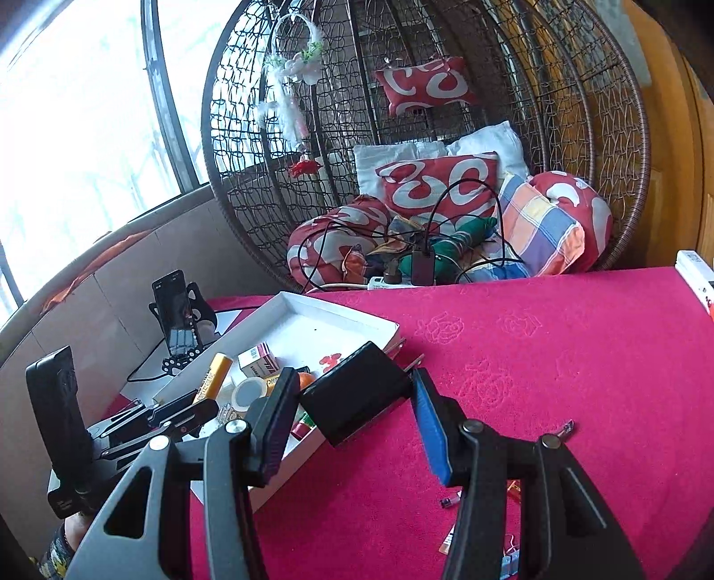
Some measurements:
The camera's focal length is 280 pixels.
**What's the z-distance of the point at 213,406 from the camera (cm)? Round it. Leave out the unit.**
20

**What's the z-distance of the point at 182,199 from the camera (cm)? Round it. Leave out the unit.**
62

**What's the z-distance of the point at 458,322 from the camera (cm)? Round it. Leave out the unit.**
36

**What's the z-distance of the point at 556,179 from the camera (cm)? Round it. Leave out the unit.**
38

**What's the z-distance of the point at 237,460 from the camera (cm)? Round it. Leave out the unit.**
6

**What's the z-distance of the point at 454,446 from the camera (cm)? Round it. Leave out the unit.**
7

